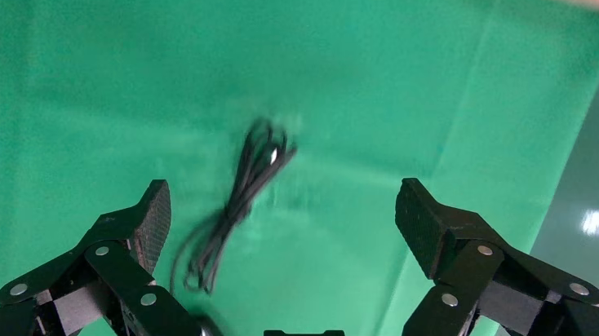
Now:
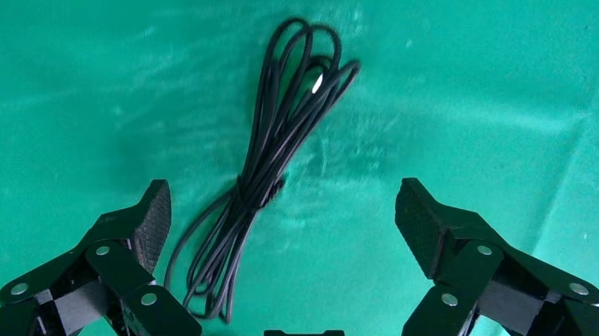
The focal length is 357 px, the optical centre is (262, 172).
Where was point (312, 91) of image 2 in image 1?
[271, 159]
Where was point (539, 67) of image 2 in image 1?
[403, 149]
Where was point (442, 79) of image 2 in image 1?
[347, 154]
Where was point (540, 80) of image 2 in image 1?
[404, 156]
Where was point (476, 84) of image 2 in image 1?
[366, 157]
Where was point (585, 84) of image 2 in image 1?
[431, 160]
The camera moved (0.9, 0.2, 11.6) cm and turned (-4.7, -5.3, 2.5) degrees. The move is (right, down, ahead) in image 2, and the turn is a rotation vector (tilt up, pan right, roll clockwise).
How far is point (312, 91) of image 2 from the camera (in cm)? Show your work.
Match in image 1: (271, 159)
Lens distortion: small
With the camera's turn undone = (271, 159) rotated by (4.7, 5.3, -2.5) degrees = (303, 128)
Shift in y = 128 - 91 = 37 px
Pixels from centre = 128 - 172 = -44 px
Depth = (focal length * move down - pixels from centre * move ahead) / shift = (357 * 0.2 - (-44) * 11.6) / 37 = (71.4 - (-510.4)) / 37 = 581.8 / 37 = 15.7 cm
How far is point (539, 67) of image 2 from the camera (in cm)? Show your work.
Match in image 1: (403, 149)
Lens distortion: small
With the camera's turn undone = (403, 149) rotated by (4.7, 5.3, -2.5) degrees = (442, 111)
Shift in x = 442 - 539 = -97 px
Pixels from centre = 442 - 262 = 180 px
Depth = (focal length * move right - pixels from centre * move ahead) / shift = (357 * 0.9 - 180 * 11.6) / (-97) = (321.3 - 2088) / (-97) = -1766.7 / (-97) = 18.2 cm
